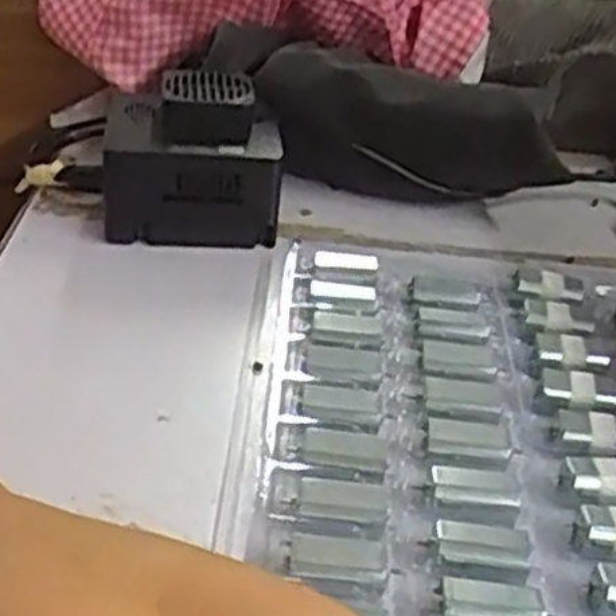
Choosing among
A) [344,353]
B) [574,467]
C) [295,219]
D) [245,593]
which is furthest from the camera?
[295,219]

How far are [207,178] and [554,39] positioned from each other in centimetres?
24.8

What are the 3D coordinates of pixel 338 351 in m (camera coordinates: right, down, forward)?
(0.011, 0.016, 0.351)

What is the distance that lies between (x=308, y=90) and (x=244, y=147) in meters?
0.062

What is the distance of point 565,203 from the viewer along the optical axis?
1.683 ft

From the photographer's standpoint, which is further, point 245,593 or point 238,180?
point 238,180

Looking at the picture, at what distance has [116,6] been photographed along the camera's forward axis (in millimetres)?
503

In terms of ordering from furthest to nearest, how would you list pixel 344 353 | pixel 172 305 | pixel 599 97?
1. pixel 599 97
2. pixel 172 305
3. pixel 344 353

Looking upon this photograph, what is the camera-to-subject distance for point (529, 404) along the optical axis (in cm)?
34.3

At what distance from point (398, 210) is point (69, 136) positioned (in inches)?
7.06

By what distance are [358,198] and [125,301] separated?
13.7 cm

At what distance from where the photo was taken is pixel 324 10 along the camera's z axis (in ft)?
1.651

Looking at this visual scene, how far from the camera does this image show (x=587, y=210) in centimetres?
51.5

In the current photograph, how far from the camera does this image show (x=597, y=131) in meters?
0.552

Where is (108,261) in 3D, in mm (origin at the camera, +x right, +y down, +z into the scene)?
(-89, -21, 422)

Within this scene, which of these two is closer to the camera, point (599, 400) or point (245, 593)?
point (245, 593)

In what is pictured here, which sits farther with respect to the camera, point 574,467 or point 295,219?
point 295,219

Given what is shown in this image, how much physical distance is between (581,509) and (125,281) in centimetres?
21.7

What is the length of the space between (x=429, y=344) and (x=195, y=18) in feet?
0.808

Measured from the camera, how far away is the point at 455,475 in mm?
299

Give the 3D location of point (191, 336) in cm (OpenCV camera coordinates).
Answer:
(-4.8, 1.2, 39.3)

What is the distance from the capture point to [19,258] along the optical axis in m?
0.429

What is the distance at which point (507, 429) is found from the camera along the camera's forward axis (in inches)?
12.73
